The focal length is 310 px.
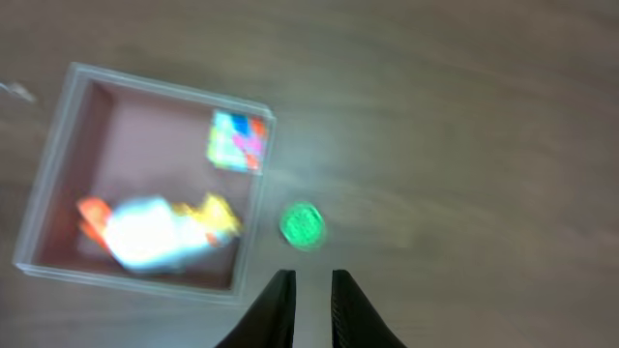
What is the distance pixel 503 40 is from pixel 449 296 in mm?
403

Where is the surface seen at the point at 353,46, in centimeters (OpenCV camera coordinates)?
(6.7, -18.1, 45.0)

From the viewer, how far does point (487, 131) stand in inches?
18.45

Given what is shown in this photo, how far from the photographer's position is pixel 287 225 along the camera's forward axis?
1.255 ft

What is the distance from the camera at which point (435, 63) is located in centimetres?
46.9

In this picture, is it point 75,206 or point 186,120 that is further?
point 186,120

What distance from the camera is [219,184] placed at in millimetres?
397

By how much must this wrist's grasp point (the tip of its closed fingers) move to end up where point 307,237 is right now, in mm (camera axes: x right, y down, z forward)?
(1, 44, 290)

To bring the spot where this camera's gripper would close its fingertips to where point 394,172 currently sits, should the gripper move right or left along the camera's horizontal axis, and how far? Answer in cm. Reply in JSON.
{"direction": "right", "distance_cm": 12.2}

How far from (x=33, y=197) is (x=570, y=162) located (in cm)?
74.3

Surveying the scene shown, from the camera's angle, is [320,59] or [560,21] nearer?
[320,59]

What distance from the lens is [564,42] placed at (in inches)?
20.17

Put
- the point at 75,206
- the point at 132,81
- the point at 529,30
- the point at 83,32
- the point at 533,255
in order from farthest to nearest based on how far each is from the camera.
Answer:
the point at 529,30, the point at 533,255, the point at 83,32, the point at 75,206, the point at 132,81

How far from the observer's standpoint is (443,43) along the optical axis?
0.475 m

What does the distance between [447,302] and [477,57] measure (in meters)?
0.367

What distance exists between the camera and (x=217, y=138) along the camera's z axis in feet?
1.150

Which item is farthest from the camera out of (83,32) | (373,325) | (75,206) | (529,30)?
(529,30)

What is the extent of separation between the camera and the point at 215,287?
0.381 metres

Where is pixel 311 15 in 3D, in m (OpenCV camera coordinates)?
(0.007, -0.225, 0.447)

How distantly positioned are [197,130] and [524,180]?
477 mm

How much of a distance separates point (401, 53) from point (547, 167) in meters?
0.286

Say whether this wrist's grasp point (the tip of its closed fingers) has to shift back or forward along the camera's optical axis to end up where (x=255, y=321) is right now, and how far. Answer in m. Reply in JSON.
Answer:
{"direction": "back", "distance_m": 0.032}

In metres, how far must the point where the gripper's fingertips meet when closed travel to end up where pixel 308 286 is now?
0.326

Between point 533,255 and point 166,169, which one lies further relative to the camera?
point 533,255

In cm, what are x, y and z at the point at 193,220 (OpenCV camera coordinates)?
(-12.7, 5.4, 35.2)

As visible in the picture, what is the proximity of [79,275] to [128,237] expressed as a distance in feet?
0.211

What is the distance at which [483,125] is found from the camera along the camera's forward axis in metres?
0.469
